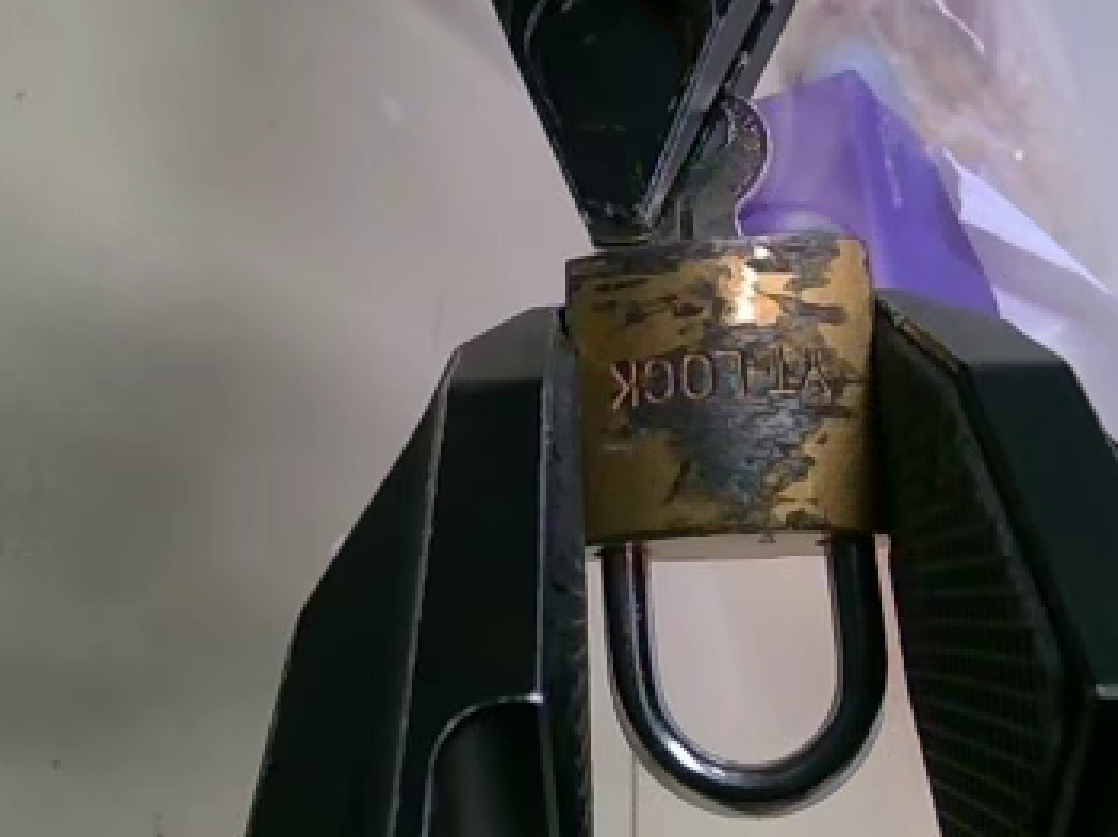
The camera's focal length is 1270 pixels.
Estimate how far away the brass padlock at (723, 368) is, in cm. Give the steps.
Physical size ≈ 2.2 cm
Endpoints: (718, 243), (731, 533)
Apparent size = √((731 − 718)² + (533 − 243)²) = 290 px
Depth = focal length × physical size / apparent size = 1270 × 2.2 / 290 = 9.6 cm
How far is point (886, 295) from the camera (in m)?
0.102
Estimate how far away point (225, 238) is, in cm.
22.1
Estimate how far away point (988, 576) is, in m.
0.069
